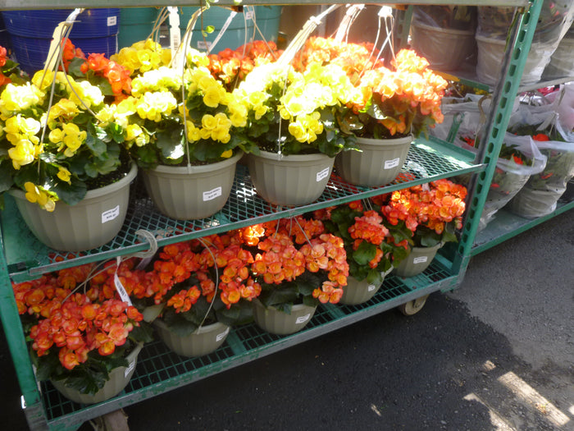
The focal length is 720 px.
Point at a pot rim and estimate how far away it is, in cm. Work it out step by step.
Location: (96, 190)
Opposite edges: (9, 194), (137, 174)
Size in the image = √((137 - 9)² + (194 - 174)²) = 130 px
Physical size ≈ 29.7 cm
Depth = focal length × physical size / size in the image = 720 × 29.7 / 130 = 164.5 cm
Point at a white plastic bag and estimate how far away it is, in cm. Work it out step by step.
Location: (512, 174)
Opposite edges: (479, 230), (531, 138)
Size in the image = √((531 - 479)² + (230 - 138)²) = 106 px
Physical size ≈ 40.1 cm
Depth = focal length × physical size / size in the image = 720 × 40.1 / 106 = 272.4 cm
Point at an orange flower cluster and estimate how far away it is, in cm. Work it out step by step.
Location: (73, 318)
Opposite edges: (14, 295), (125, 337)
Size in the image = √((125 - 14)² + (337 - 295)²) = 119 px
Physical size ≈ 29.9 cm
Depth = focal length × physical size / size in the image = 720 × 29.9 / 119 = 180.9 cm
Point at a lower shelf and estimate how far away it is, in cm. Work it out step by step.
Location: (241, 347)
Opposite edges: (47, 416), (451, 275)
Size in the image = √((451 - 47)² + (416 - 275)²) = 428 px
Physical size ≈ 126.2 cm
Depth = focal length × physical size / size in the image = 720 × 126.2 / 428 = 212.3 cm
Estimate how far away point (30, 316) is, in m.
1.840
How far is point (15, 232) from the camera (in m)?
1.780
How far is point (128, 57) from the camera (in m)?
1.827
